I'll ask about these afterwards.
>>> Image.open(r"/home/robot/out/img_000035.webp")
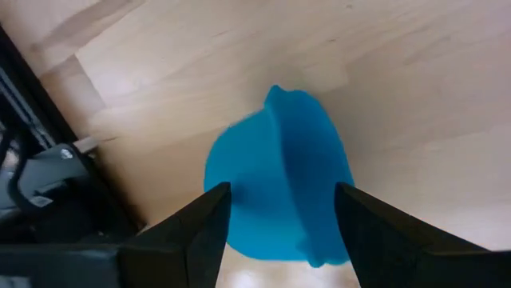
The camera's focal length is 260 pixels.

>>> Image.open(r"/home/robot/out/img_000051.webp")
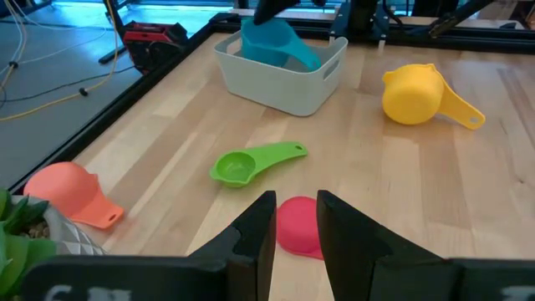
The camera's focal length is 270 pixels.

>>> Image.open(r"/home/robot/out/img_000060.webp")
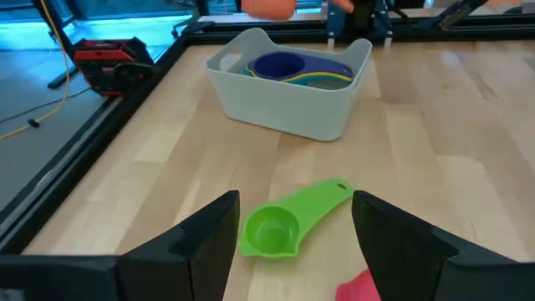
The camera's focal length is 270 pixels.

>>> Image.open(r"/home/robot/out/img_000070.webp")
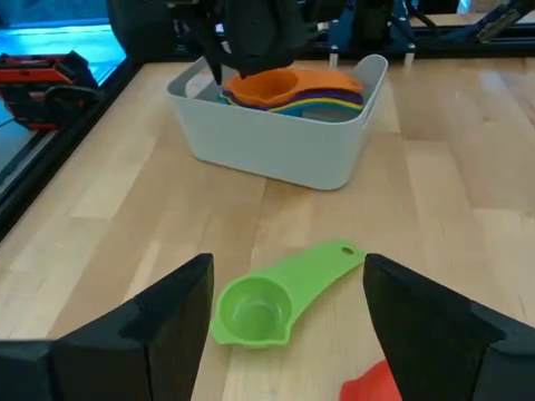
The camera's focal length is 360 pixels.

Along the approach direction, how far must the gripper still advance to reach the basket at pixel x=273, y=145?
230 millimetres

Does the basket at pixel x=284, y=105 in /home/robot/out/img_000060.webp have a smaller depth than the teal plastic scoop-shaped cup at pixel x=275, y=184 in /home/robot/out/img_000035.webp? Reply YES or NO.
NO

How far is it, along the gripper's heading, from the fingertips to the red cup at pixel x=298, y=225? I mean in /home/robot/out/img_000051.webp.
133 millimetres

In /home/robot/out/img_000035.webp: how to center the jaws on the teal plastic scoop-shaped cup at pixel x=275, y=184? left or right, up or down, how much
3 millimetres left, 3 millimetres up

